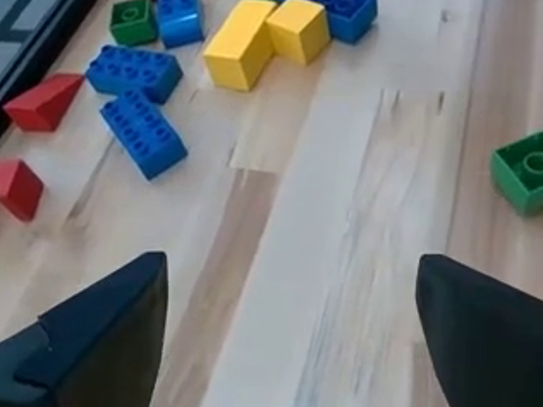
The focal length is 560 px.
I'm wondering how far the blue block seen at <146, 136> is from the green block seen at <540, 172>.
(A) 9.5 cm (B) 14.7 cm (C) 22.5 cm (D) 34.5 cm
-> C
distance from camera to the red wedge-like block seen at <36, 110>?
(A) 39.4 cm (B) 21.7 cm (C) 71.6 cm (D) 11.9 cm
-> A
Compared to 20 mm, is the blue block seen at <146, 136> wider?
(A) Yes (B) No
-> A
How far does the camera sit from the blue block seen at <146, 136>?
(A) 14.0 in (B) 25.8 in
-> A
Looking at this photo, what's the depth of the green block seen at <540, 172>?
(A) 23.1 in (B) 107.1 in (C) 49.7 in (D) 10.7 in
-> D
